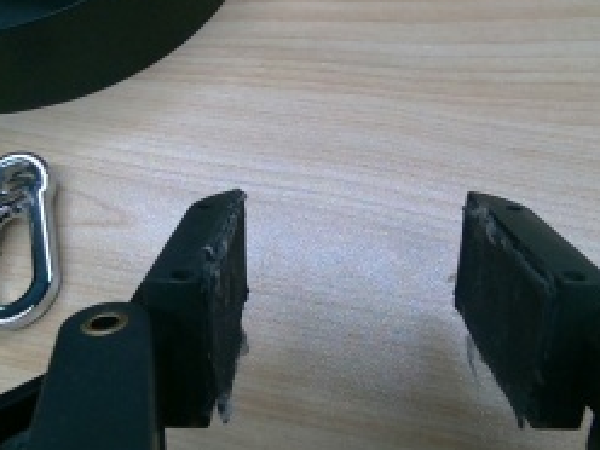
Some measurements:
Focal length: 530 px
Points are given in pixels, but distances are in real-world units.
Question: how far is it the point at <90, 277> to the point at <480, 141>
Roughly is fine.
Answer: The distance separating the point at <90, 277> and the point at <480, 141> is roughly 11 centimeters.

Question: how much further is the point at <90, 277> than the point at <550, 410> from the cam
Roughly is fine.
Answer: The distance from the camera to the point at <90, 277> minus the distance to the point at <550, 410> comes out to 6 centimeters.

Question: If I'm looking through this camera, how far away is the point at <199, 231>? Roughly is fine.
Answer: From the lens, the point at <199, 231> is about 9 centimeters away.

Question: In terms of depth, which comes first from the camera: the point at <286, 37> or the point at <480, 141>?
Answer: Measured from the camera, the closer of the point at <286, 37> and the point at <480, 141> is the point at <480, 141>.

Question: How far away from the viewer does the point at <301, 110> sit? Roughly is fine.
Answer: Measured from the camera, the point at <301, 110> is 15 centimeters away.

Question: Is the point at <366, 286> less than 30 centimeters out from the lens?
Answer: yep

